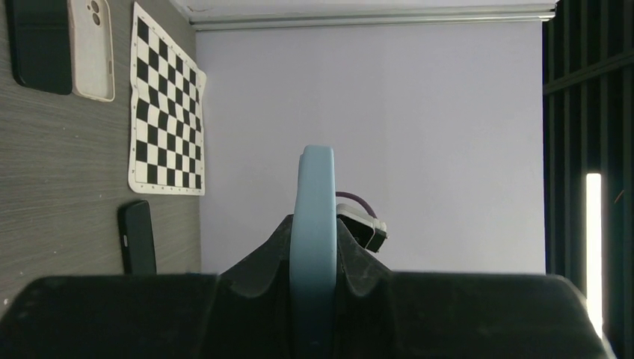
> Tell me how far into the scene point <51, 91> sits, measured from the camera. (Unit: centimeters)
38.1 centimeters
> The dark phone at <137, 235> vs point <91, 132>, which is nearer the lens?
Point <91, 132>
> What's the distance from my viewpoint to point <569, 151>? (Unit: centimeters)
220.3 centimeters
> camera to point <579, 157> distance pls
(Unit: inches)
86.9 inches
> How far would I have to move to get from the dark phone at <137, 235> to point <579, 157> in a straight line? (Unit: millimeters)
2705 millimeters
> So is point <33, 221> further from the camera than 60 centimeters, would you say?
No
